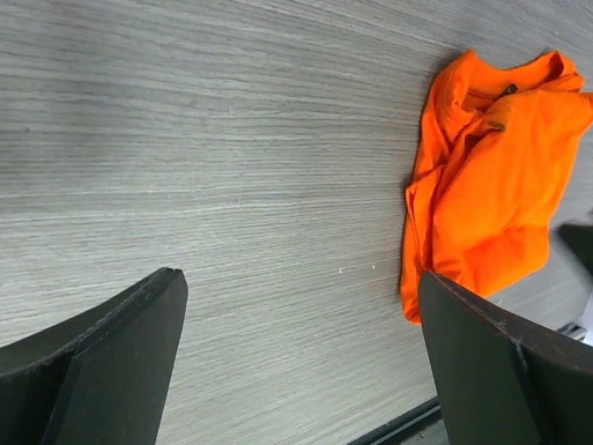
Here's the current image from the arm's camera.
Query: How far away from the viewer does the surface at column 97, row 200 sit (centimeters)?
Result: approximately 19.2 centimetres
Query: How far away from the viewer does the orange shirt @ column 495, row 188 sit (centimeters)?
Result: approximately 33.5 centimetres
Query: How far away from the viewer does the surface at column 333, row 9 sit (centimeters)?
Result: approximately 23.3 centimetres
